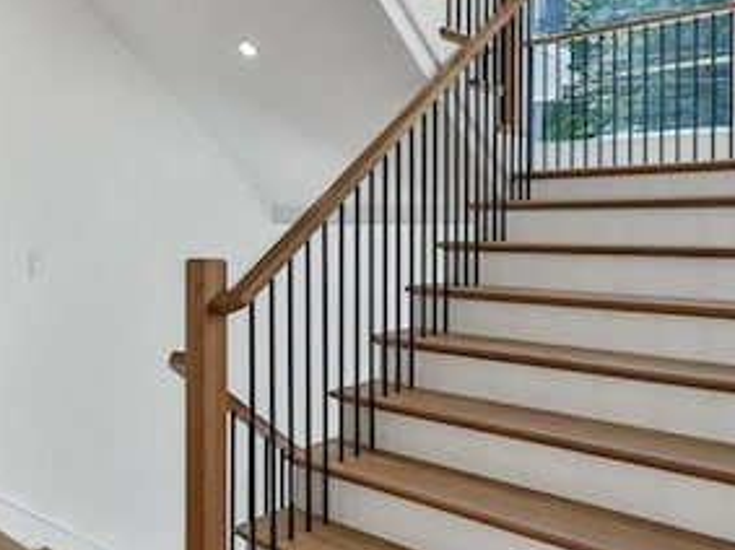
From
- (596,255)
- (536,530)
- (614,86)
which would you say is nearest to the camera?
(536,530)

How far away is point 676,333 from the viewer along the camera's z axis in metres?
2.68

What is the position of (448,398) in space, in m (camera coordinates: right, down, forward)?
(0.25, 0.42, 2.81)

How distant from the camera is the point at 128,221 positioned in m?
3.86

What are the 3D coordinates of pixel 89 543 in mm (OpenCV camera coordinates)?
(-1258, 1198, 3392)

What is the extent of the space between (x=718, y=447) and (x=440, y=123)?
5.56 feet

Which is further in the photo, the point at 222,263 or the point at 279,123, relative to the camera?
the point at 279,123

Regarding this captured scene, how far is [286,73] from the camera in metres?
3.51

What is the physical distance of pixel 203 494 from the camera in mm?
2207

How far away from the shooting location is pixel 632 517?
7.42 ft

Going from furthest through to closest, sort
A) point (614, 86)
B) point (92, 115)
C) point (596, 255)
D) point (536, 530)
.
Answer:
point (614, 86) → point (92, 115) → point (596, 255) → point (536, 530)

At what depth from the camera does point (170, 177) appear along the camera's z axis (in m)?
4.05

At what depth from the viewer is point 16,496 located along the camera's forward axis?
334cm

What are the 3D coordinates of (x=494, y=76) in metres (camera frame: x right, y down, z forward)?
(0.57, -0.94, 3.68)

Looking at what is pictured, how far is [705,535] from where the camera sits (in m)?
2.16

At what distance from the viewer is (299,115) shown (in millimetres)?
3766

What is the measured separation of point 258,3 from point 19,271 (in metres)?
1.62

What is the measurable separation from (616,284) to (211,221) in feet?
7.38

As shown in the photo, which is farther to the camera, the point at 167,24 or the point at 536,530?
the point at 167,24

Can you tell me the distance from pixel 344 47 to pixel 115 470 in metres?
2.44

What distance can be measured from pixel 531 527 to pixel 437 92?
1498mm

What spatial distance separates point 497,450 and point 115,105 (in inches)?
97.6
